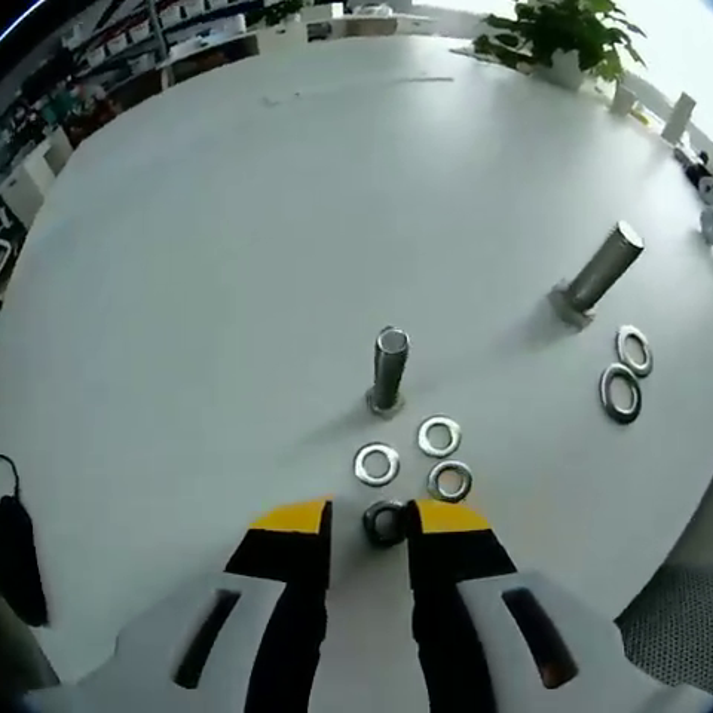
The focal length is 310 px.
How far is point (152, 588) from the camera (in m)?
0.103
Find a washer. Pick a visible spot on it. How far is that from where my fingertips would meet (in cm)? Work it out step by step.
Where the fingertips would meet: pixel (358, 483), depth ≈ 12.4 cm
Washer: pixel (435, 422), depth ≈ 13.7 cm
Ahead = object depth − fingertip depth = 13.7 − 12.4 = 1.3 cm
Right of the fingertips ≈ 3.4 cm
Down from the fingertips ≈ -2.3 cm
Straight-line distance = √(ahead² + right² + down²) = √(1.3² + 3.4² + (-2.3)²) = 4.3 cm
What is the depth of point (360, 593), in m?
0.109
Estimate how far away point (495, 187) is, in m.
0.204
